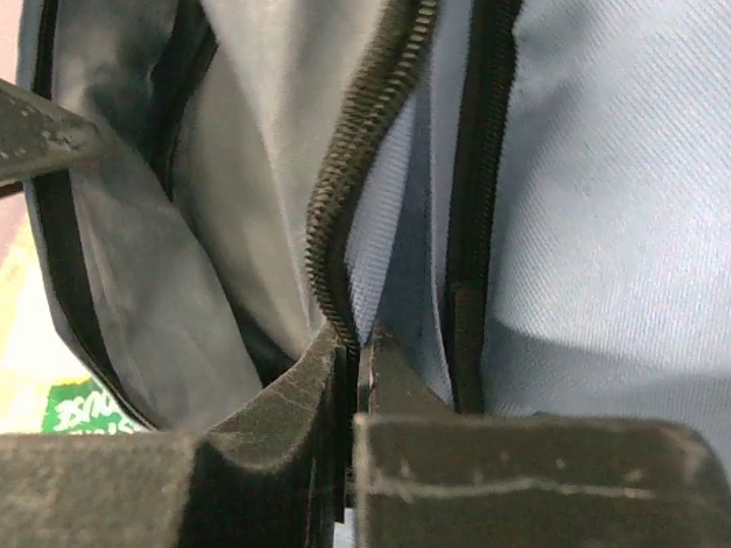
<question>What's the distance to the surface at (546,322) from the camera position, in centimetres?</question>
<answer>14.9 centimetres</answer>
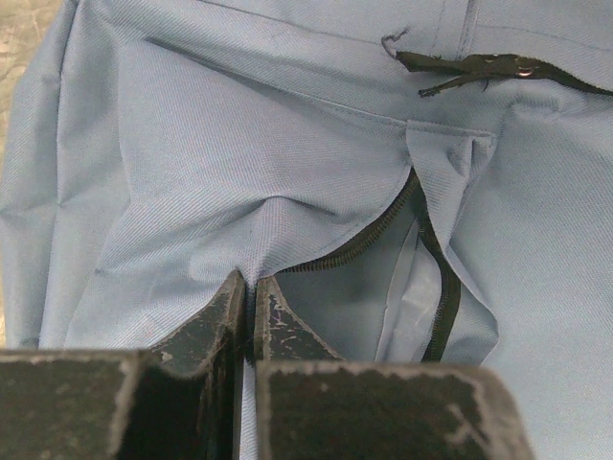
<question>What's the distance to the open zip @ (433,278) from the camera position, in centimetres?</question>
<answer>22.1 centimetres</answer>
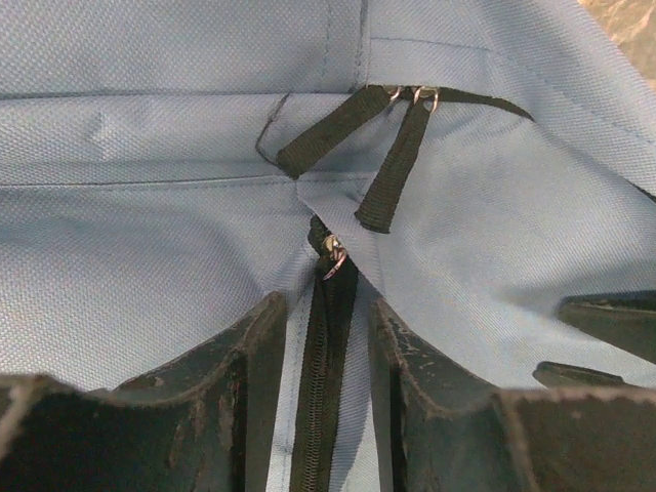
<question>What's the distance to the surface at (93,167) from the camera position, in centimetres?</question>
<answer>12.5 centimetres</answer>
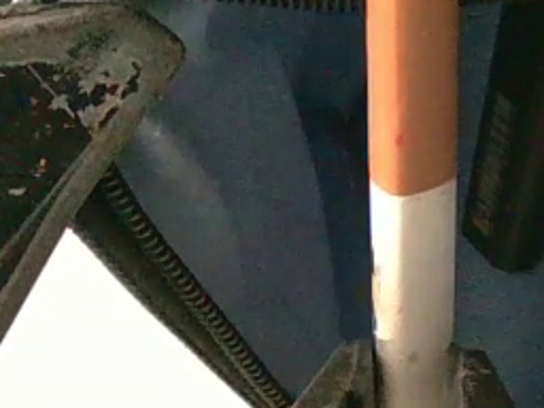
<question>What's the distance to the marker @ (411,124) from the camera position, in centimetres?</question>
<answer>11.8 centimetres</answer>
